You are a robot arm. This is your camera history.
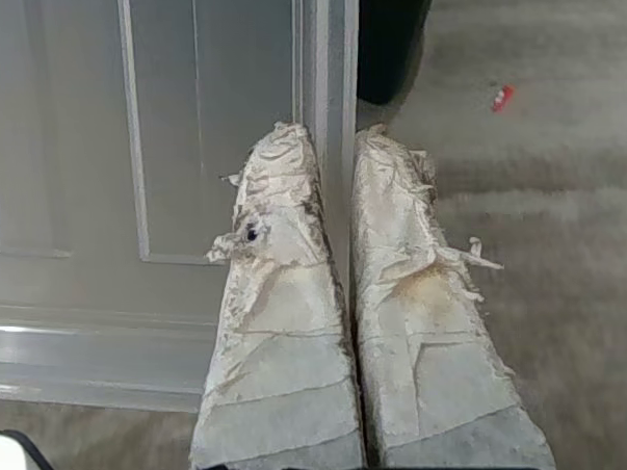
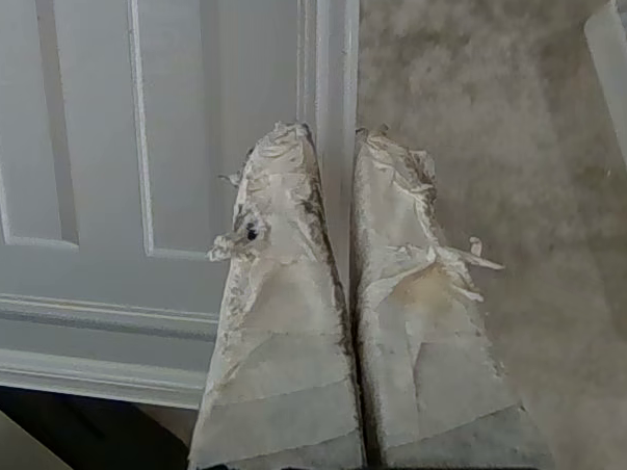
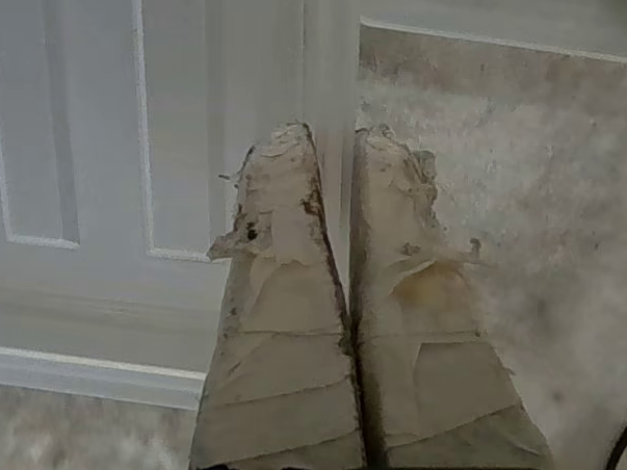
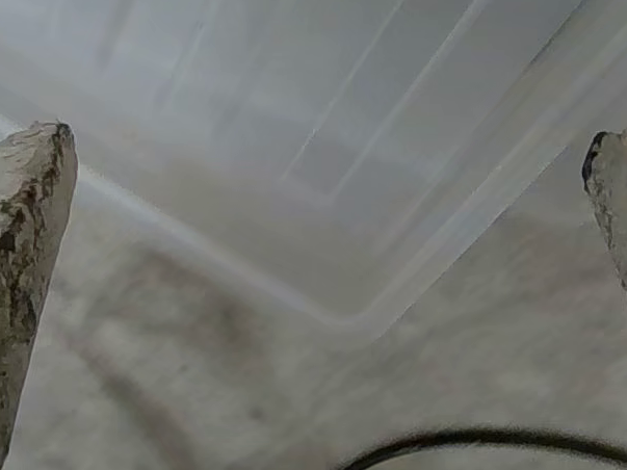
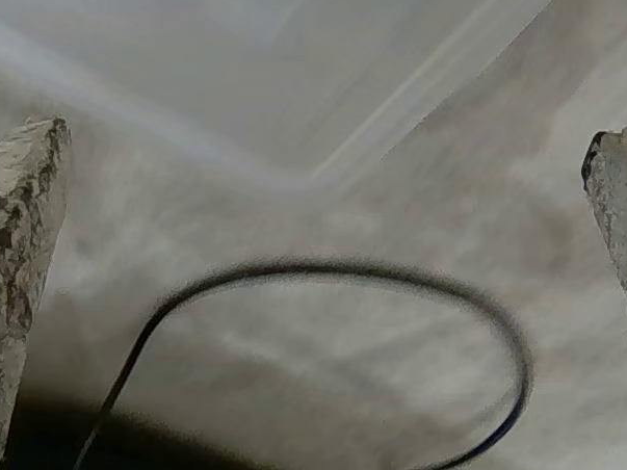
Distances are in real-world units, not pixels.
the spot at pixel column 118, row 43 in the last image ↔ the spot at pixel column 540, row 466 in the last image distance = 41.0 cm
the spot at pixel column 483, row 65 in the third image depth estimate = 37.8 cm
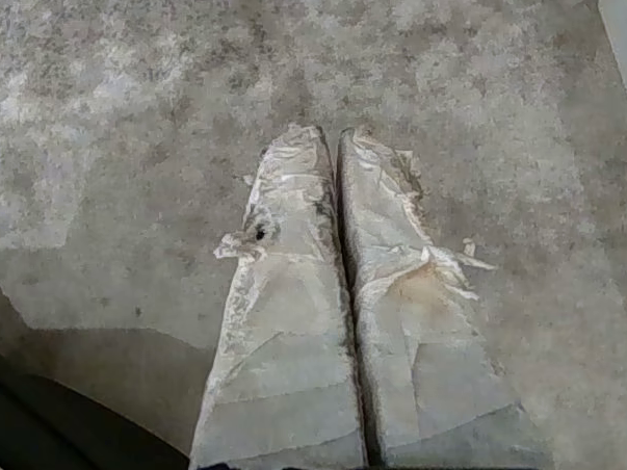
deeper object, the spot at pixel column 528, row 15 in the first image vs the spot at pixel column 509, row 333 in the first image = the spot at pixel column 528, row 15 in the first image
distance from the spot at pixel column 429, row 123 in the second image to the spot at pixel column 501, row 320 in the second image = 17.9 cm
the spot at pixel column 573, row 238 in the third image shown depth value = 42.1 cm
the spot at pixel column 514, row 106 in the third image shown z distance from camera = 38.8 cm
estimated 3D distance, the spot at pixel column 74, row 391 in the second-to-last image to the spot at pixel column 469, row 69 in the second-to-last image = 36.8 cm
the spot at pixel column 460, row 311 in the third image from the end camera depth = 28.7 cm
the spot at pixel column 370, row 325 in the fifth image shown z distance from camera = 36.9 cm
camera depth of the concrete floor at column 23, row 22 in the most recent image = 52.3 cm
